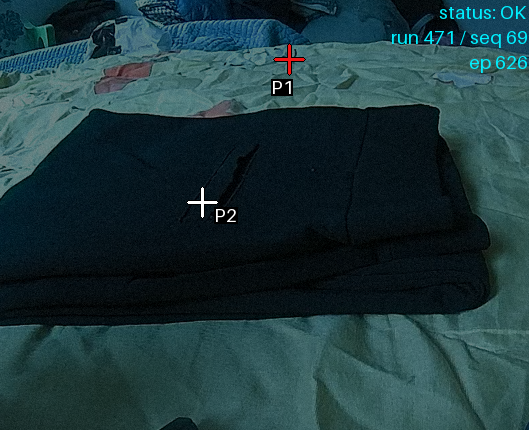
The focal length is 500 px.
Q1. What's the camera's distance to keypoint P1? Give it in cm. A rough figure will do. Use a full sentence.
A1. The estimated depth of keypoint P1 from the camera is 63 centimetres.

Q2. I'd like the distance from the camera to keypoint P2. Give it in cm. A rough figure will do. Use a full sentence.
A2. The z-distance from the camera to keypoint P2 is 24 centimetres.

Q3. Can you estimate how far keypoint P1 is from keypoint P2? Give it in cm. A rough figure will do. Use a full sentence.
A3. From keypoint P2 to keypoint P1 it is 45 centimetres.

